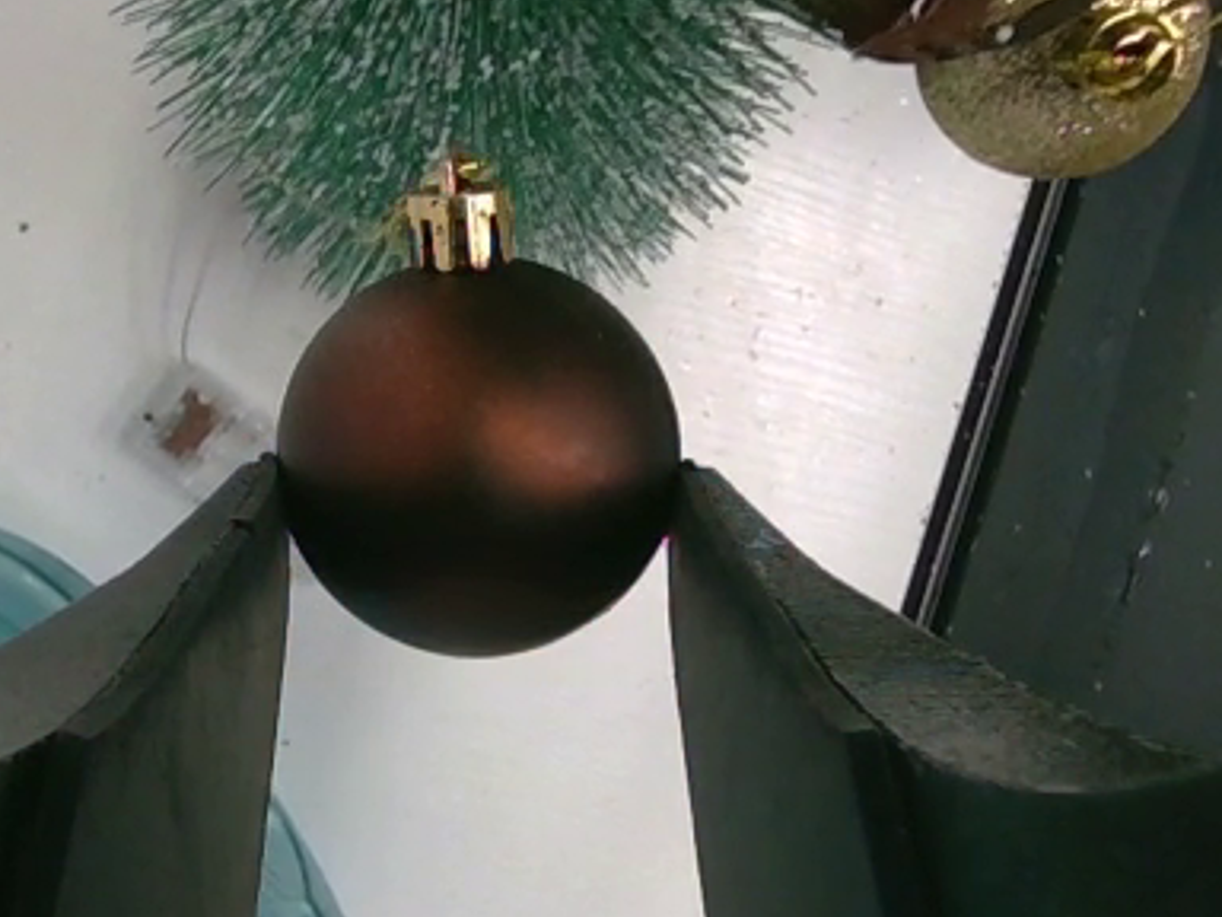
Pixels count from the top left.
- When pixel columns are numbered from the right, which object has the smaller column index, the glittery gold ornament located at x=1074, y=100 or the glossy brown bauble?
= the glittery gold ornament
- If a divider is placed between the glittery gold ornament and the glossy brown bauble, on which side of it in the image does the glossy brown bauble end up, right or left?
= left
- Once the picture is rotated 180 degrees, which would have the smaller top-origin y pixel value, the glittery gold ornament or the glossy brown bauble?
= the glossy brown bauble
